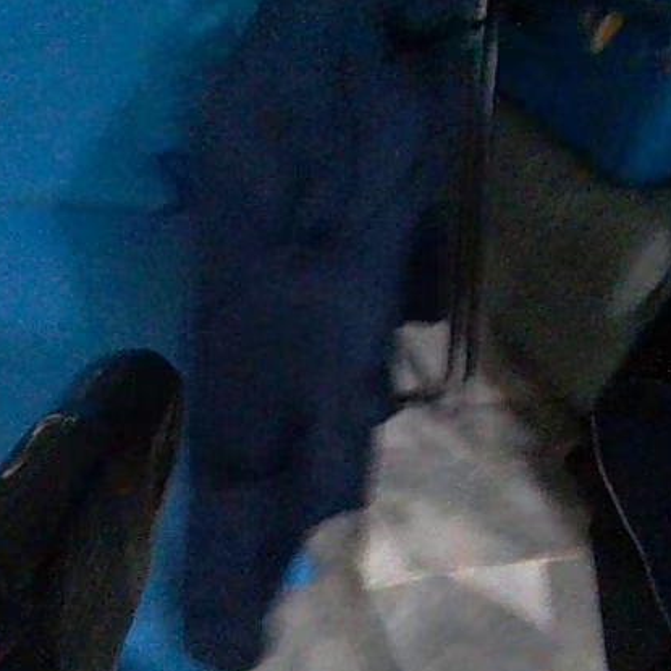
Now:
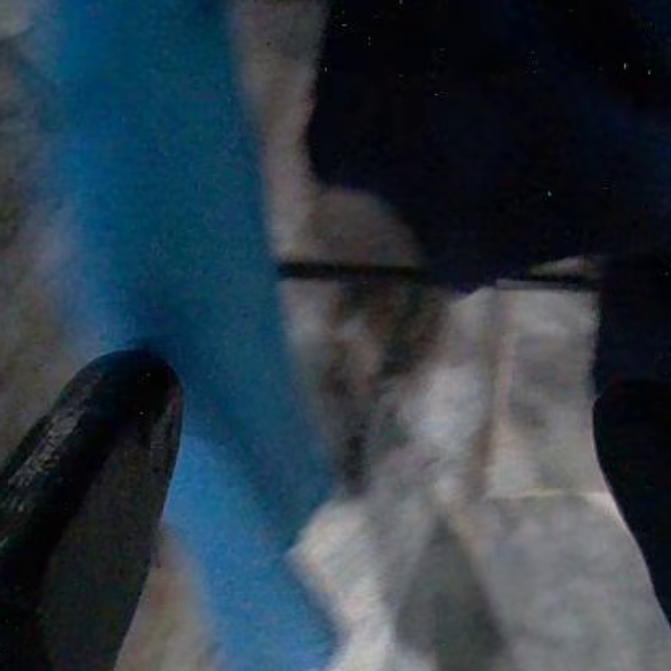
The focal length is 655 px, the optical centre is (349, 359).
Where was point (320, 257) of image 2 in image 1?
hidden
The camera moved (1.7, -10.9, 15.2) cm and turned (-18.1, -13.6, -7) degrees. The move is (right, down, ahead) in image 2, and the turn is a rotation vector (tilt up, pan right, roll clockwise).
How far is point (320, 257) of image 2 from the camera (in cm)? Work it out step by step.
In image 1: hidden, so can't triangulate
Depth ≈ 87.8 cm
